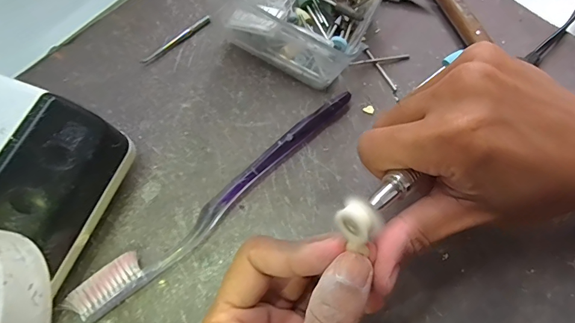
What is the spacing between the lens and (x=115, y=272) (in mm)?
221

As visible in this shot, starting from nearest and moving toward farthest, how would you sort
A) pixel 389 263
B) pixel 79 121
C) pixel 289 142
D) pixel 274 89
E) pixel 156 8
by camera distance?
pixel 389 263 → pixel 79 121 → pixel 289 142 → pixel 274 89 → pixel 156 8

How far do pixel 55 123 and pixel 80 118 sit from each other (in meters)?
0.011

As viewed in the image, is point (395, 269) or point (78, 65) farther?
point (78, 65)

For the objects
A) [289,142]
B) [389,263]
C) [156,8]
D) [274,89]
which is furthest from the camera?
[156,8]

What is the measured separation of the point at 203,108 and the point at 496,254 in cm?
19.8

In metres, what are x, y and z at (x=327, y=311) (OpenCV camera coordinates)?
(0.015, 0.055, 0.150)

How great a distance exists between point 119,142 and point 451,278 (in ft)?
0.635

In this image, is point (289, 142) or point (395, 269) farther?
point (289, 142)

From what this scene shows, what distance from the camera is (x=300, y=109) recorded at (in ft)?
0.847

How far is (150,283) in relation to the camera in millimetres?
228

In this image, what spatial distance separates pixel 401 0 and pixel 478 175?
0.178m

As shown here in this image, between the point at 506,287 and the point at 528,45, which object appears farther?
the point at 528,45

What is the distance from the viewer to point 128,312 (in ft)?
0.735

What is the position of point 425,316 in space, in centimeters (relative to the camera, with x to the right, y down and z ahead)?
(7.5, 8.3, 21.1)

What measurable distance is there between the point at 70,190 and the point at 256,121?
0.353ft

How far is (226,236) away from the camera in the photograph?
23.4 cm

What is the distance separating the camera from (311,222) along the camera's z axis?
9.12 inches

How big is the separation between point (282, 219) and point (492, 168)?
4.82 inches

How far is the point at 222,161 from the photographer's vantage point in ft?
0.821

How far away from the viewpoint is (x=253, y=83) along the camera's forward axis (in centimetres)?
26.7

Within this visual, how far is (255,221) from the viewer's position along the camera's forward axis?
23.6cm

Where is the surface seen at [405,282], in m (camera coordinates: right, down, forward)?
(0.065, 0.066, 0.216)
